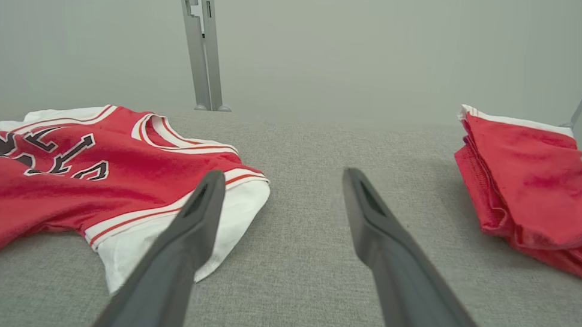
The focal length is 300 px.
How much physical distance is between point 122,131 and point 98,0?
0.572 m

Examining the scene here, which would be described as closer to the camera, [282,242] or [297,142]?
[282,242]

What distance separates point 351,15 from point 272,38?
193 millimetres

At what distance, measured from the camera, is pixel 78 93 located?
800mm

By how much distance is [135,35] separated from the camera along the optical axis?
28.23 inches

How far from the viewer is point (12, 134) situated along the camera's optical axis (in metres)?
0.280

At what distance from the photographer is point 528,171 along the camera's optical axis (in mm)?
273

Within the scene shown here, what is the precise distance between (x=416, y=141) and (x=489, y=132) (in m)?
0.113

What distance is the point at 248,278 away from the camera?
21.7 centimetres

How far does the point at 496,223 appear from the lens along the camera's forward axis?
23.9 centimetres

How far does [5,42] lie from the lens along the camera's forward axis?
28.35 inches

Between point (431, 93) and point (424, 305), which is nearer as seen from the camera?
point (424, 305)

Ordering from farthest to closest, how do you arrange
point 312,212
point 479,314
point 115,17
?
point 115,17
point 312,212
point 479,314

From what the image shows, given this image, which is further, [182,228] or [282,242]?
[282,242]

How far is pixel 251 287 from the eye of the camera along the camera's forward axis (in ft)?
0.696

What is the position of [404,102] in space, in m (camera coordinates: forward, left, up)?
(0.804, -0.301, 0.163)

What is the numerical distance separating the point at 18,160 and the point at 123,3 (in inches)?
22.90

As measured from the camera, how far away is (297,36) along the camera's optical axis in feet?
2.343

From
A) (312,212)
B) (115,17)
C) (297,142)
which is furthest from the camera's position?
(115,17)

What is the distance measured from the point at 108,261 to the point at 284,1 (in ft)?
2.155

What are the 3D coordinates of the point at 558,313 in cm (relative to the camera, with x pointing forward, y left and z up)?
(21.4, -18.8, -10.6)

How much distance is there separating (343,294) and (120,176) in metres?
0.225

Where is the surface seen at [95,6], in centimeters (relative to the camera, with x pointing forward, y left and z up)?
(68.0, 48.6, 38.9)
